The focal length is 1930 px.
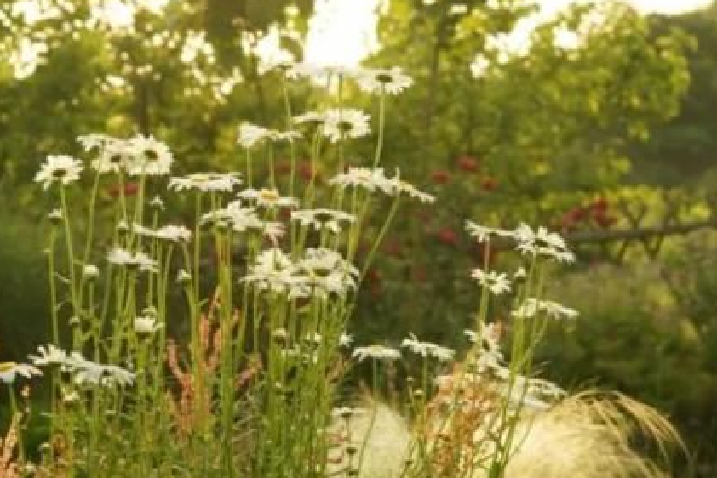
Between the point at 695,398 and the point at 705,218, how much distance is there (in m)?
5.30

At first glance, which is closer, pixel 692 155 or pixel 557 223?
pixel 557 223

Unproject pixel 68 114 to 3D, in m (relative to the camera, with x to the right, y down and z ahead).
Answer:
(-1.86, -0.80, 12.40)

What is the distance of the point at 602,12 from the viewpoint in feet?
47.1

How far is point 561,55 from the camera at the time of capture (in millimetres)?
13298

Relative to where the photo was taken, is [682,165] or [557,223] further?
[682,165]

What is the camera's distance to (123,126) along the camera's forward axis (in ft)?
42.3

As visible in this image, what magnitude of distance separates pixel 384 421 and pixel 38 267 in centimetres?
354

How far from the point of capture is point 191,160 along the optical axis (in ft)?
41.5

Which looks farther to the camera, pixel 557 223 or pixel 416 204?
pixel 557 223

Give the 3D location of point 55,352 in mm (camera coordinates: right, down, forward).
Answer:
(-504, 190, 3205)

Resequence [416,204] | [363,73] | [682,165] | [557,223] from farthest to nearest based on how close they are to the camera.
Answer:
1. [682,165]
2. [557,223]
3. [416,204]
4. [363,73]

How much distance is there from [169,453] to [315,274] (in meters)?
0.41

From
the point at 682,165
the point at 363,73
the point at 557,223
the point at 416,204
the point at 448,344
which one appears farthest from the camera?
the point at 682,165

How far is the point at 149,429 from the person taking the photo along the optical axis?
343 centimetres

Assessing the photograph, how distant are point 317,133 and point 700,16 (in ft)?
89.1

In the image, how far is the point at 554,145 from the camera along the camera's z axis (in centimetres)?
1291

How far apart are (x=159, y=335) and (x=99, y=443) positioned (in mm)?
312

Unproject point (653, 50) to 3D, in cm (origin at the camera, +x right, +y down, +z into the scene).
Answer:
(219, -141, 1445)

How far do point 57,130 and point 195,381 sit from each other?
29.2ft

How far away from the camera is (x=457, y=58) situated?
41.7ft

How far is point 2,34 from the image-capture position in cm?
1276

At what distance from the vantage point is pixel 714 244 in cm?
923
